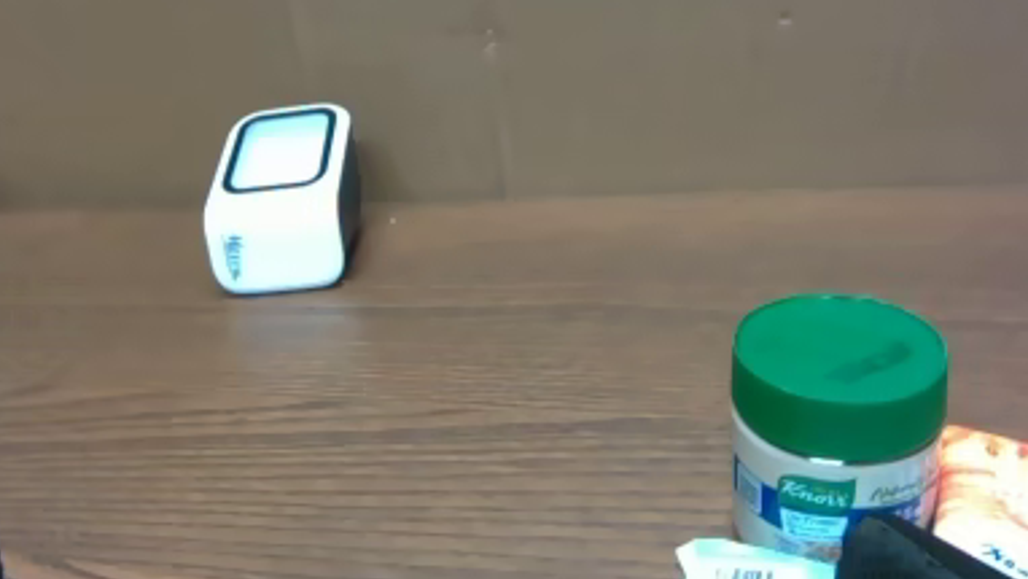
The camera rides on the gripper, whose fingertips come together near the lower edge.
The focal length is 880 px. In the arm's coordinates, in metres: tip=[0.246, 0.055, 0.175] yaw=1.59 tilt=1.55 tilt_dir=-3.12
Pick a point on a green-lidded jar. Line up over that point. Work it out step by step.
Green-lidded jar: pixel (838, 421)
Where the gripper would land: below the image
Gap right in the image ≈ 0.109 m
Gap up in the image ≈ 0.144 m
Image right, in the arm's axes = (cos(yaw), sin(yaw)) = (cos(1.59), sin(1.59)) = (-0.019, 1.000)
Image up, in the arm's axes = (-sin(yaw), cos(yaw)) = (-1.000, -0.019)
Move = gap right · image right + gap up · image up = 0.109 · (-0.019, 1.000) + 0.144 · (-1.000, -0.019) = (-0.146, 0.106) m
Target = tip + move = (0.246, 0.055) + (-0.146, 0.106) = (0.100, 0.161) m
Distance to move = √((-0.146)² + 0.106²) = 0.180 m
Lined up before the move (within 0.02 m)? 0.180 ≥ 0.02, so no
